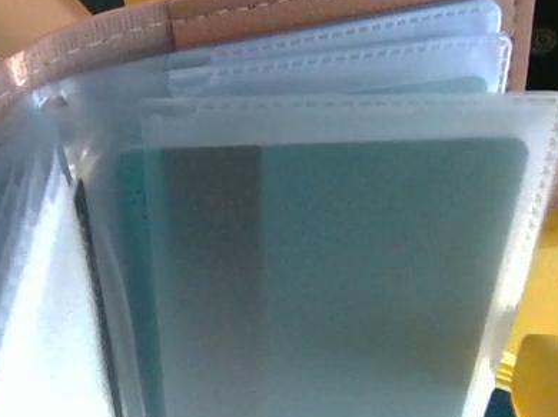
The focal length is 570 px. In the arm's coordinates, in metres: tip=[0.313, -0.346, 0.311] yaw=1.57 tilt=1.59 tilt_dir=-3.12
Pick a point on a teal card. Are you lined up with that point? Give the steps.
Teal card: at (375, 280)
Where the gripper would land if lowered vertically: (239, 361)
Offset right in the image ≈ 0.005 m
Offset up in the image ≈ 0.001 m
Image right, in the arm's axes = (cos(yaw), sin(yaw)) = (cos(1.57), sin(1.57)) = (0.001, 1.000)
Image up, in the arm's axes = (-sin(yaw), cos(yaw)) = (-1.000, 0.001)
Move = offset right × image right + offset up × image up = 0.005 × (0.001, 1.000) + 0.001 × (-1.000, 0.001) = (-0.001, 0.005) m
Goal = tip + move = (0.313, -0.346) + (-0.001, 0.005) = (0.312, -0.341) m
Length of the move = √((-0.001)² + 0.005²) = 0.005 m
Lined up (within 0.02 m)? 0.005 < 0.02, so yes
